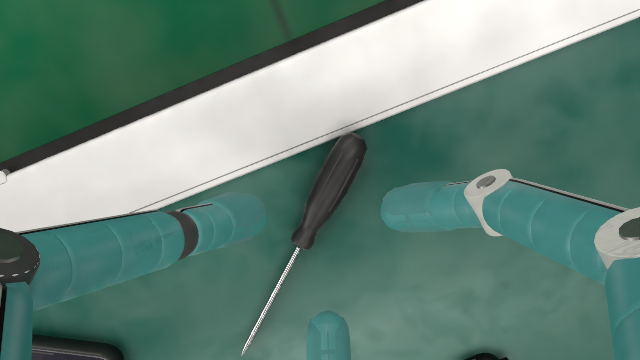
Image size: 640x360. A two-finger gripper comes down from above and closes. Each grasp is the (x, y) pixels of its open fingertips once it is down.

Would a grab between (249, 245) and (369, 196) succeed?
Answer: No

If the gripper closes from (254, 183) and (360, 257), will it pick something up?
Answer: Yes

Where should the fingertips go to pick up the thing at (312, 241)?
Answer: [[292, 178], [350, 214]]

